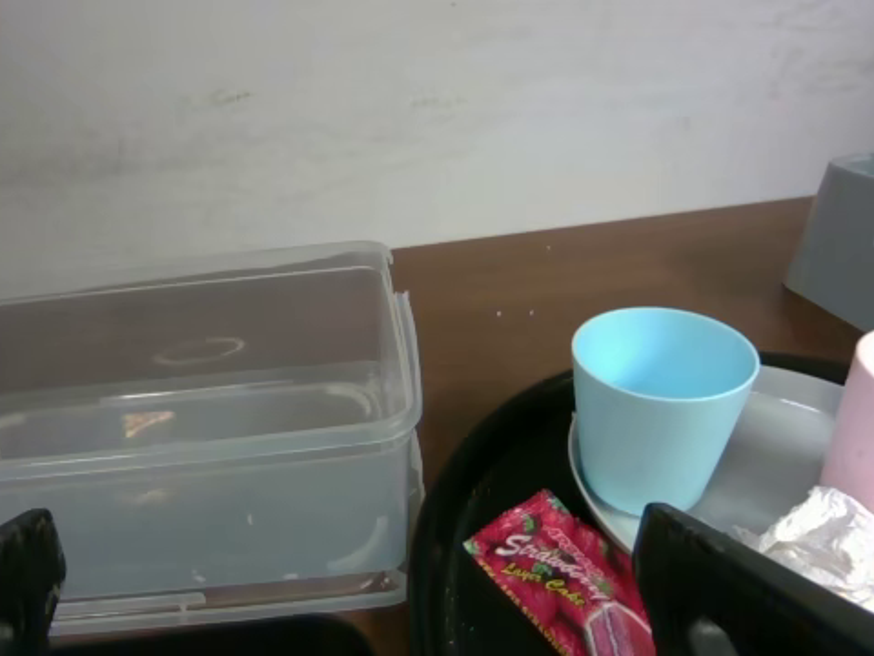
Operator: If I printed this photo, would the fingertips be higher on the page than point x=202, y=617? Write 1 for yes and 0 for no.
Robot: 1.
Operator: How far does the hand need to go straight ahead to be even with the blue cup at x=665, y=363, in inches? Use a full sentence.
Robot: Along where the gripper points, the separation between its tips and the blue cup at x=665, y=363 is 7.3 inches.
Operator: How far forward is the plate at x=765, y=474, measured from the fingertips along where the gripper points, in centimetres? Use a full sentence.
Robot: Measured along the approach axis, the fingertips are short of the plate at x=765, y=474 by 17.2 centimetres.
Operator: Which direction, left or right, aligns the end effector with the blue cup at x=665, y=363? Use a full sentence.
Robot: To line up with the blue cup at x=665, y=363, the gripper must shift right.
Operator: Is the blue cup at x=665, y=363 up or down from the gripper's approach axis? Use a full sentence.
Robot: In the gripper's own frame, the vertical direction toward the blue cup at x=665, y=363 is down.
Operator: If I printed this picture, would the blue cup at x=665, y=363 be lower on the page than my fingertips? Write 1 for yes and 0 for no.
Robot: 0.
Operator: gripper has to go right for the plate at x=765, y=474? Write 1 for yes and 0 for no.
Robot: 1
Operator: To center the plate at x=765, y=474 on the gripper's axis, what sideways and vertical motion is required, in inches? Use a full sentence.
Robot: The in-plane displacement from the gripper axis to the plate at x=765, y=474 amounts to 8.6 inches to the right and 5.2 inches down.
